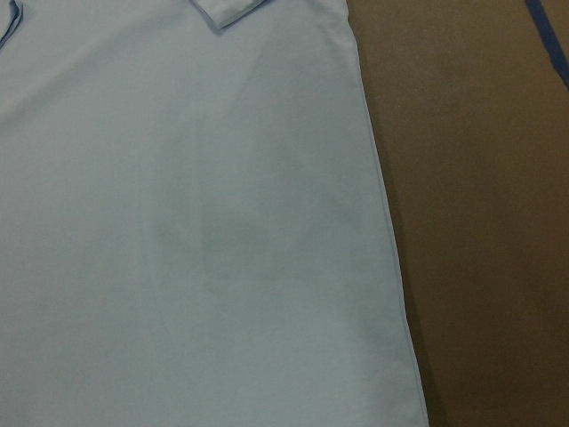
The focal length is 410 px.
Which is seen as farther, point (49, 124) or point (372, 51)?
point (49, 124)

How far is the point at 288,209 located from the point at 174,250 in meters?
0.097

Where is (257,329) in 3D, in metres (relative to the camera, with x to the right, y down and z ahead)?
(-0.020, 0.083, 0.291)

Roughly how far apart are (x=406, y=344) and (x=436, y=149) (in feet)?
0.450

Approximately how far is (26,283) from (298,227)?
9.65 inches

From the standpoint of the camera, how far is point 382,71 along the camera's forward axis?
32.5cm

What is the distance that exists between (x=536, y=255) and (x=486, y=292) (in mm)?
39

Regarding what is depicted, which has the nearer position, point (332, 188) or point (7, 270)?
point (332, 188)

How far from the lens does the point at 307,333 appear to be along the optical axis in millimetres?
281

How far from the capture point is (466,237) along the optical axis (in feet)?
0.896

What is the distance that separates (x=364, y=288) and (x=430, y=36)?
20.4 cm

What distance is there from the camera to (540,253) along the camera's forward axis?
0.259m

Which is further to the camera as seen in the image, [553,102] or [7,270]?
[7,270]

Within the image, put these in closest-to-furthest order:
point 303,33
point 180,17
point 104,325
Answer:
1. point 104,325
2. point 303,33
3. point 180,17

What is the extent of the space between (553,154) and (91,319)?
1.184 ft

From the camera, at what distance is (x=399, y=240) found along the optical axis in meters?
0.284

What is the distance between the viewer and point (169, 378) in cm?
29.8

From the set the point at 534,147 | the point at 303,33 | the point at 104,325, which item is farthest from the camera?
the point at 303,33

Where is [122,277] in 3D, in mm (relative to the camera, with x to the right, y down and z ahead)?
(-132, 52, 332)

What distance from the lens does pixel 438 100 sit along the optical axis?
30.6 cm

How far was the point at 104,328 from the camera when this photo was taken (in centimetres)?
32.3

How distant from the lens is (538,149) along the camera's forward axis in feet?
0.910

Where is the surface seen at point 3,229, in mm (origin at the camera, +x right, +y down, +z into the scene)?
(-262, 16, 380)
